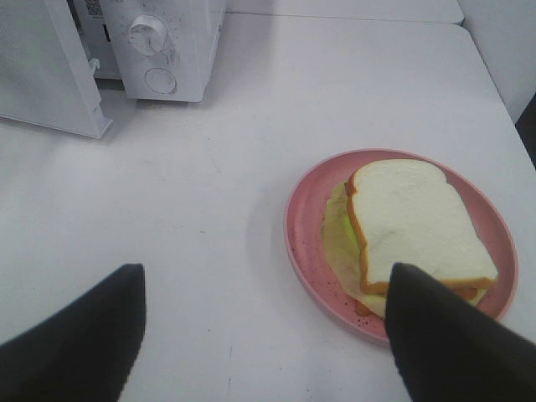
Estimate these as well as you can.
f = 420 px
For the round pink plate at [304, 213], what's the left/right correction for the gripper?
Approximately 1.7 in right.
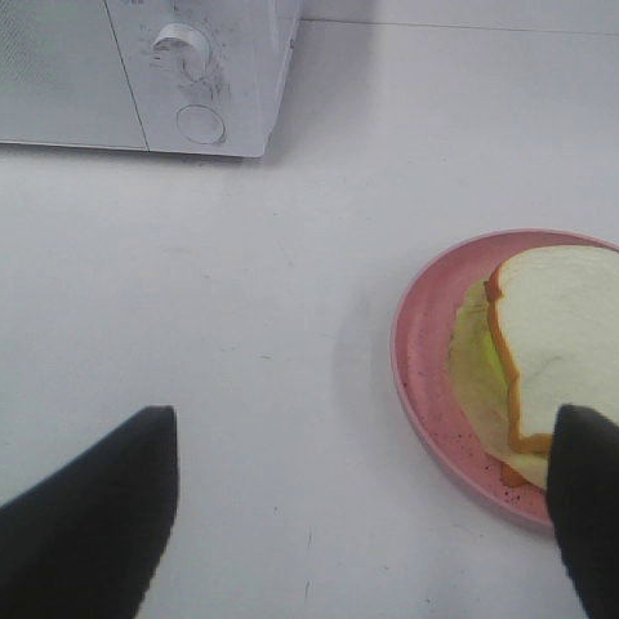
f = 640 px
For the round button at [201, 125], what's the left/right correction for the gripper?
Approximately 4.6 in left.
